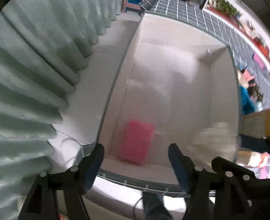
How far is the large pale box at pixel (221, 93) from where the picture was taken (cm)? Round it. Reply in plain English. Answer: The depth of the large pale box at pixel (221, 93) is 19cm.
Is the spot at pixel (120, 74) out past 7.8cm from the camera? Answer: Yes
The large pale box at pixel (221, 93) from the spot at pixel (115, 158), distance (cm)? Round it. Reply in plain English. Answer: The distance separating the large pale box at pixel (221, 93) and the spot at pixel (115, 158) is roughly 25cm.
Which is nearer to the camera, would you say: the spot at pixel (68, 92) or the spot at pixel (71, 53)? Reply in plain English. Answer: Of the spot at pixel (68, 92) and the spot at pixel (71, 53), the lower depth value goes to the spot at pixel (71, 53).
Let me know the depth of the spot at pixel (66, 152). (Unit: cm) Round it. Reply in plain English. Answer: The distance between the camera and the spot at pixel (66, 152) comes out to 70cm.
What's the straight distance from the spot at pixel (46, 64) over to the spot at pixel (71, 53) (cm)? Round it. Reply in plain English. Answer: The 3D distance between the spot at pixel (46, 64) and the spot at pixel (71, 53) comes to 22cm.
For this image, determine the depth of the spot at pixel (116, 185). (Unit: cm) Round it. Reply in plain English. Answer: In this image, the depth of the spot at pixel (116, 185) is roughly 66cm.
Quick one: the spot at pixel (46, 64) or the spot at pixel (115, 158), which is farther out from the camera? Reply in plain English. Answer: Given the spot at pixel (115, 158) and the spot at pixel (46, 64), the farther one from the lens is the spot at pixel (46, 64).
